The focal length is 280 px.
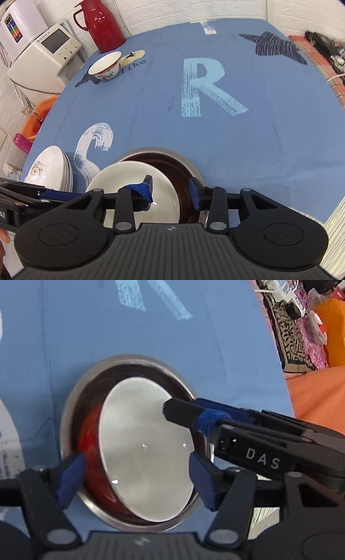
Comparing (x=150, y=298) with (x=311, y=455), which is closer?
(x=311, y=455)

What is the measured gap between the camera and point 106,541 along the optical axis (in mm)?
60

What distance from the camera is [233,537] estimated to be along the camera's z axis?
64mm

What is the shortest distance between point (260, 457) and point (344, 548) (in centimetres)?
9.4

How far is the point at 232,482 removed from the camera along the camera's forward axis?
0.105 m

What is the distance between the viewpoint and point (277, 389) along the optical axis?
48.5cm

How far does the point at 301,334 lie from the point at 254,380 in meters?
0.667

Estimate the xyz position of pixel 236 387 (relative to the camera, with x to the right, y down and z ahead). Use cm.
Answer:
(9.4, -4.6, 39.6)

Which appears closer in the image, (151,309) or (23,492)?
(23,492)

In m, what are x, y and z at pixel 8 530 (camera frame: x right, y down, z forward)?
(-0.040, 0.029, 0.056)

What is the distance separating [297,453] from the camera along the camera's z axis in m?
0.138

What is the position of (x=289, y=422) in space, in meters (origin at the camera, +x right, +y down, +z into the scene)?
(0.107, 0.004, 0.238)

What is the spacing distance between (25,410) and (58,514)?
160 mm

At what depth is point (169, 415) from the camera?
0.656 ft

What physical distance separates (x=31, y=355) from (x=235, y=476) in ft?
0.639

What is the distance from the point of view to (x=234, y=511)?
2.98 inches

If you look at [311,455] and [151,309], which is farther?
[151,309]

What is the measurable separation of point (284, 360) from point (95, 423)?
0.714m

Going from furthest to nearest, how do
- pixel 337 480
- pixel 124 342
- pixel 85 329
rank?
1. pixel 124 342
2. pixel 85 329
3. pixel 337 480

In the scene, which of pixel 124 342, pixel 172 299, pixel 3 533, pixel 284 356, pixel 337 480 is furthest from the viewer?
pixel 284 356

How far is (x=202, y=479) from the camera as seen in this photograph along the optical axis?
0.125m

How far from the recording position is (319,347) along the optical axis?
1.063m

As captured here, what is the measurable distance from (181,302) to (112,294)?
115 millimetres
